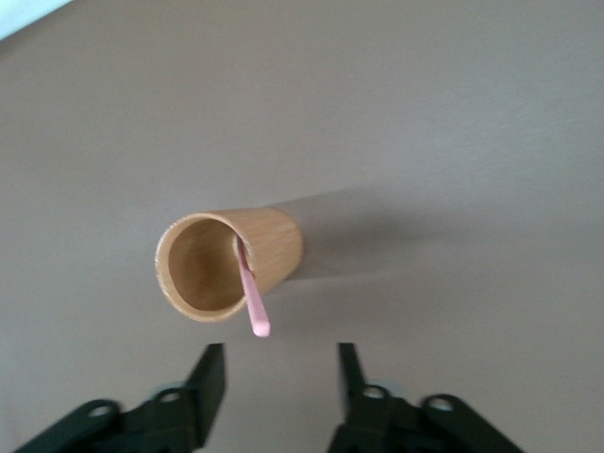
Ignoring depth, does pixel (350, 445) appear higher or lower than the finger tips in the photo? Lower
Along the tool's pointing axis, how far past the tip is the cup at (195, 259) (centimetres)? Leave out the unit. 16.9
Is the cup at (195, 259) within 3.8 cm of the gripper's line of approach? No
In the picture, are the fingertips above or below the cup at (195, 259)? Below
